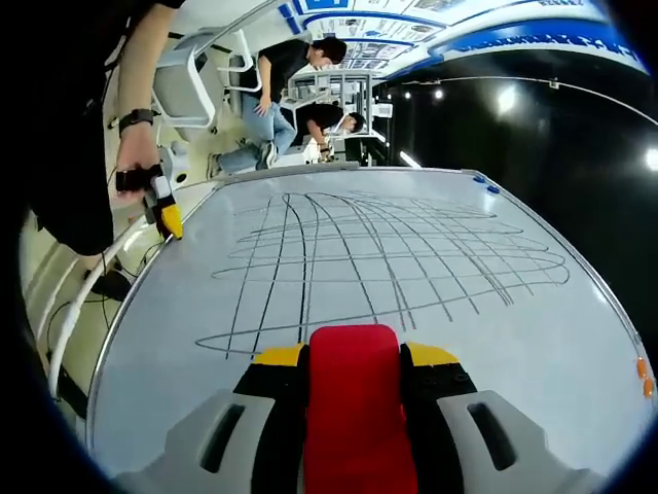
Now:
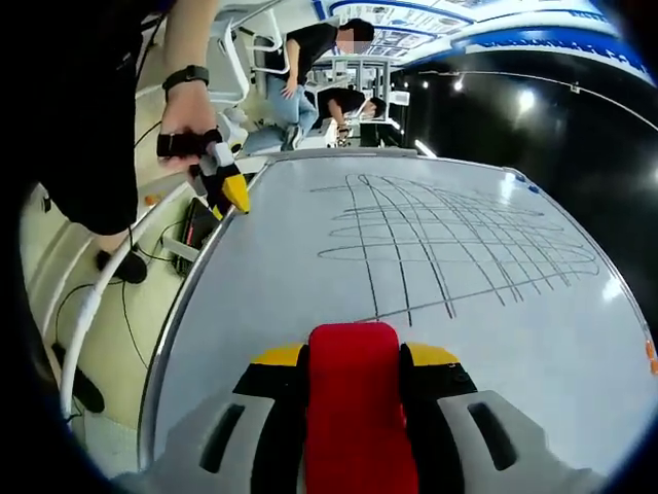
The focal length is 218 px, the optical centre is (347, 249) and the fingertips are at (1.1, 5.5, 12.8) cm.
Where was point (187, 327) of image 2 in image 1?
[125, 343]
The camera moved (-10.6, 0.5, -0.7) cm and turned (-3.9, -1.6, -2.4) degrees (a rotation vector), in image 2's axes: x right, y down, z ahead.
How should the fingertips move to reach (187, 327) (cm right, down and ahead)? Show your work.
In image 1: (125, 343)
Lens distortion: too large to triangulate
Depth ≈ 13.4 cm
Right of the camera ≈ -13.2 cm
Down from the camera ≈ 6.4 cm
Offset = (right, down, depth) - fingertips = (-13.2, 6.4, 13.4) - (1.1, 5.5, 12.8) = (-14.3, 0.9, 0.6) cm
If I closed now, would that point be between the fingertips? no
